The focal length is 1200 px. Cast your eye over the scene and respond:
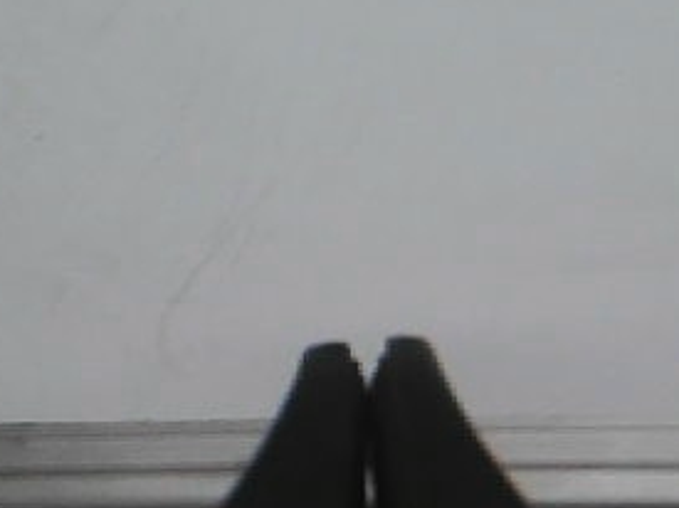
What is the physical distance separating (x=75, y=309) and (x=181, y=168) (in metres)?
0.042

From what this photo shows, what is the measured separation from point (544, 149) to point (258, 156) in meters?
0.068

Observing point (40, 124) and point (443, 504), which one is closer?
point (443, 504)

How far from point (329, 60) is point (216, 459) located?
0.096 meters

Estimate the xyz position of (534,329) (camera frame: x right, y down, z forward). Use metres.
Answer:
(0.043, 0.017, 0.272)

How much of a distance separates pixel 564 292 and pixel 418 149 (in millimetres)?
47

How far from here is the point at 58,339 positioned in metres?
0.295

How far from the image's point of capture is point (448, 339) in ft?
0.904

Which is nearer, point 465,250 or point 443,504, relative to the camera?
point 443,504

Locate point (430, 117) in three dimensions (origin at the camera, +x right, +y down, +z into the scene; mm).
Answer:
(22, -32, 283)

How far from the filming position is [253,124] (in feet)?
0.958

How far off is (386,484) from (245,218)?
200mm

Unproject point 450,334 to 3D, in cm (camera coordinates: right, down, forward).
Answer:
(2.5, 1.8, 27.6)

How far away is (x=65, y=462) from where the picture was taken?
28.8 centimetres

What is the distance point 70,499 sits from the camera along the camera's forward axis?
0.930 feet

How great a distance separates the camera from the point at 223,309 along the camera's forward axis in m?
0.288

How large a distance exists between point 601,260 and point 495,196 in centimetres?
2.8

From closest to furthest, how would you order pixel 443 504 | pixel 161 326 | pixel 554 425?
pixel 443 504 < pixel 554 425 < pixel 161 326

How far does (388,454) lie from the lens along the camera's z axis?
0.312 ft

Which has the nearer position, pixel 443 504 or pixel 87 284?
pixel 443 504

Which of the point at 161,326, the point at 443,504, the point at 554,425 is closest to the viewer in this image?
the point at 443,504

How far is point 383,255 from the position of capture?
281mm

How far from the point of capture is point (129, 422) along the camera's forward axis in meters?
0.288
